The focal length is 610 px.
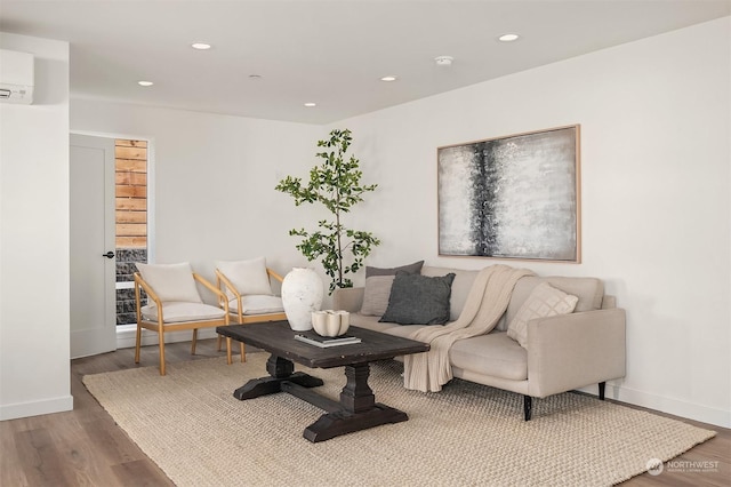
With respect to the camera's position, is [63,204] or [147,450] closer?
[147,450]

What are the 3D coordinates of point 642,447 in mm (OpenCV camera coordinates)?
(1455, 1071, 3180)

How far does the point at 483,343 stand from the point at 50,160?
3.03 metres

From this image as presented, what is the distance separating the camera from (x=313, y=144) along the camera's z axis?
7.17m

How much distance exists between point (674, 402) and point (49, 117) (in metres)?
4.36

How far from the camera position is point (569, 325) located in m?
3.64

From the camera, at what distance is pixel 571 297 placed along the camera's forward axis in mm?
3852

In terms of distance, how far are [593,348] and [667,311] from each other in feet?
1.77

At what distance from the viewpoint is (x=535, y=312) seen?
394 cm

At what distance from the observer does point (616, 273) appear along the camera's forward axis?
4.11m

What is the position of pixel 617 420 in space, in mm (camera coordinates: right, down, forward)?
(1514, 1061, 3639)

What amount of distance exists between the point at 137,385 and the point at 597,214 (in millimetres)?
3563

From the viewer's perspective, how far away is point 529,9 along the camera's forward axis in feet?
11.1

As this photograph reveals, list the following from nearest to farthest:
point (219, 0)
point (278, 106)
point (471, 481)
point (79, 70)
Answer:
point (471, 481) < point (219, 0) < point (79, 70) < point (278, 106)

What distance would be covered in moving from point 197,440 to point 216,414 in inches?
19.2

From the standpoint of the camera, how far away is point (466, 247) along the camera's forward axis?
520 cm

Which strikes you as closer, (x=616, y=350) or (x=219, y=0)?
(x=219, y=0)

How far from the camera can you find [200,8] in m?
3.35

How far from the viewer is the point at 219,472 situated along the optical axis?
2875mm

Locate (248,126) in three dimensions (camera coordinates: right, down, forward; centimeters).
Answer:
(-130, -130, 674)

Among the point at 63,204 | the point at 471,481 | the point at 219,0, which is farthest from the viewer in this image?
the point at 63,204

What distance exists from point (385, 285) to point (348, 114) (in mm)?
2196

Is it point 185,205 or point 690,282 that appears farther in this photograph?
point 185,205
